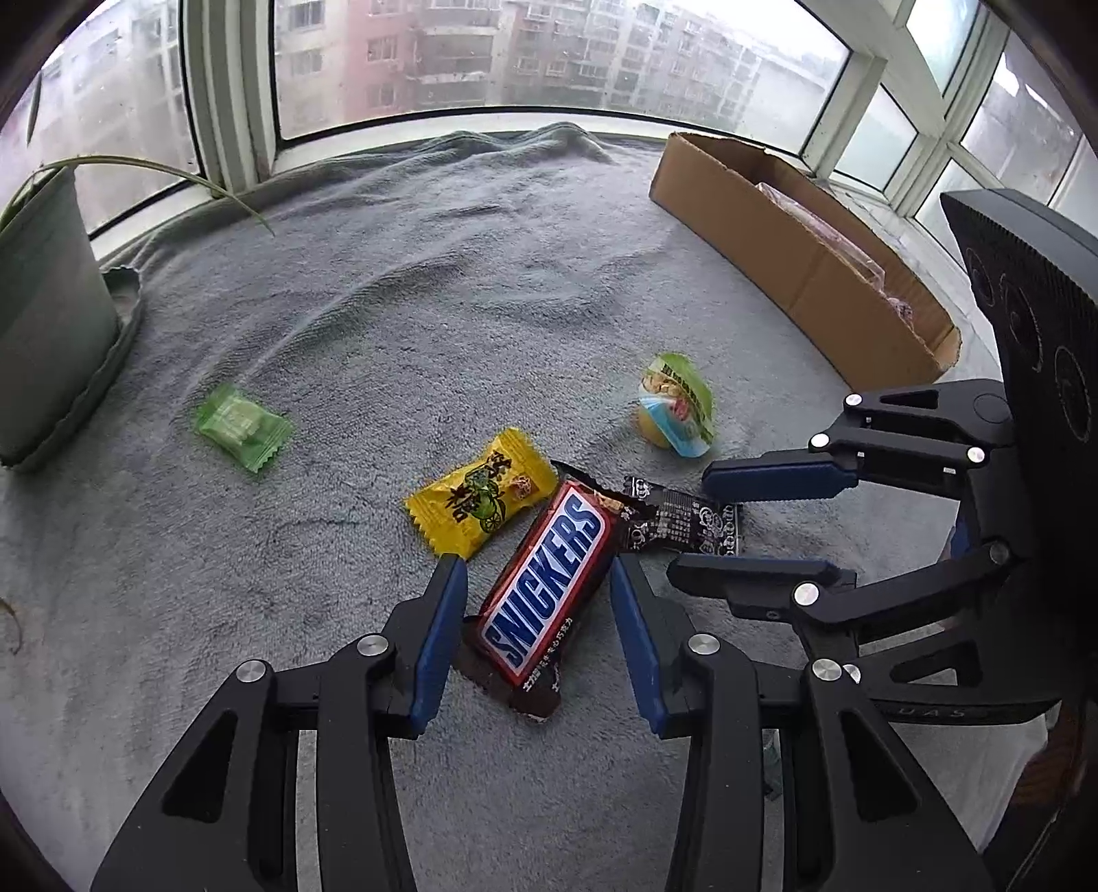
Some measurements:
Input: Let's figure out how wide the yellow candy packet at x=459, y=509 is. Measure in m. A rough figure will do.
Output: about 0.02 m
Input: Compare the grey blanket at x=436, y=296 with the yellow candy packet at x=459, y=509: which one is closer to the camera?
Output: the yellow candy packet
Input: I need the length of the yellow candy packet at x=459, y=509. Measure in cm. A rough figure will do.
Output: about 5 cm
